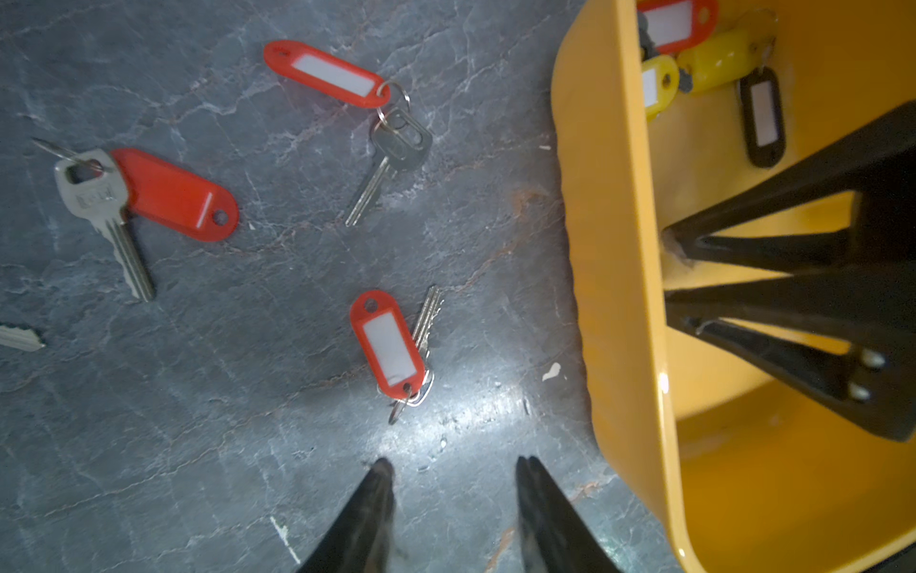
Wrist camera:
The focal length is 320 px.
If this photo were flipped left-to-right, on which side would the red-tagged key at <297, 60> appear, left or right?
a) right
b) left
a
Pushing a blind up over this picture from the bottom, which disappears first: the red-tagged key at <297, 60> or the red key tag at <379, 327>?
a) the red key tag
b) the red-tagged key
a
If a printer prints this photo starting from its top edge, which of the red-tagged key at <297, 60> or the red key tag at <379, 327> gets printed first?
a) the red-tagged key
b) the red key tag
a
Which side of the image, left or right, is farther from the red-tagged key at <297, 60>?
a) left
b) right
b
